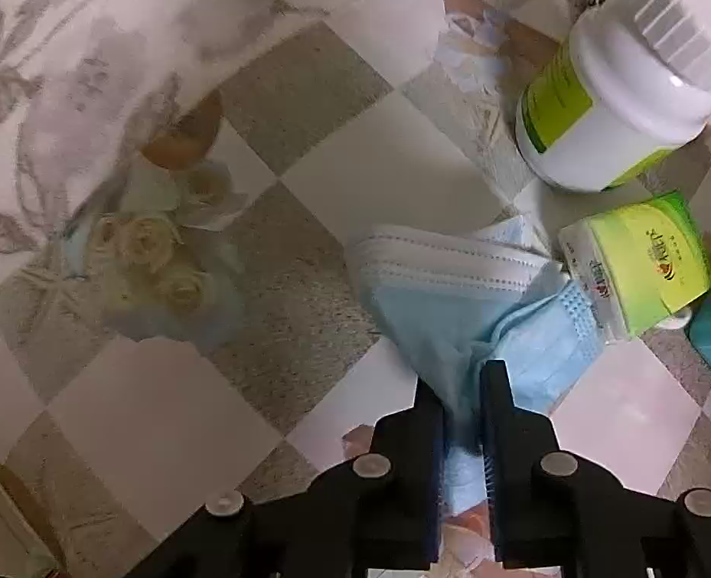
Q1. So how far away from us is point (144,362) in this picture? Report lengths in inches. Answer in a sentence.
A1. Seen from the camera, point (144,362) lies at a depth of 6.0 in.

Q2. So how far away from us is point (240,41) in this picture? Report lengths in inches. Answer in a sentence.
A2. Seen from the camera, point (240,41) lies at a depth of 7.0 in.

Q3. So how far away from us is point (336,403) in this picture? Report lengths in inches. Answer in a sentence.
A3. Seen from the camera, point (336,403) lies at a depth of 6.1 in.

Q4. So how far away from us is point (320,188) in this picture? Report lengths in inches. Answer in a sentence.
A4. Seen from the camera, point (320,188) lies at a depth of 6.6 in.

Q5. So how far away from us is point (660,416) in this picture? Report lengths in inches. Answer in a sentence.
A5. Seen from the camera, point (660,416) lies at a depth of 6.5 in.

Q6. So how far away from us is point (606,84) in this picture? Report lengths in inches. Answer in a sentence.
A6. Seen from the camera, point (606,84) lies at a depth of 4.6 in.

